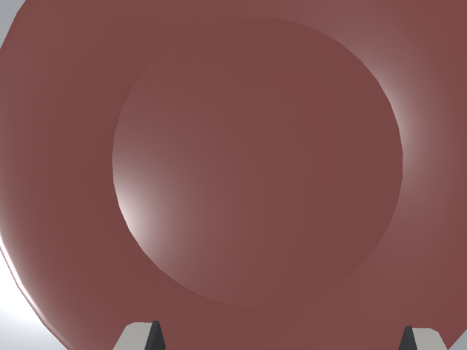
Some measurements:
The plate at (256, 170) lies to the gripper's left.
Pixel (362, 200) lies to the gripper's right.
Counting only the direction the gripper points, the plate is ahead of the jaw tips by 87 mm.
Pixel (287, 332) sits 83 mm from the gripper's fingertips.
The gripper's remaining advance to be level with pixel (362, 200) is 80 mm.
